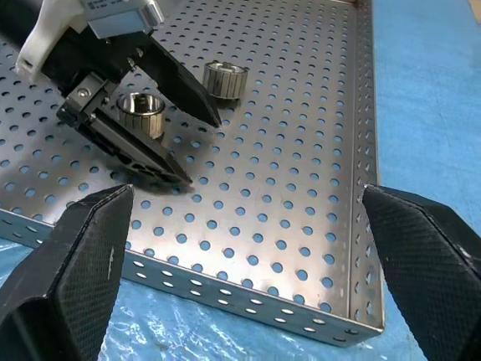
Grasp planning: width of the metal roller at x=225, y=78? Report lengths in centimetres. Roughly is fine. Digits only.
3

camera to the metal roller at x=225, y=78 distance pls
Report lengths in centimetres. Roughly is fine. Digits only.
25

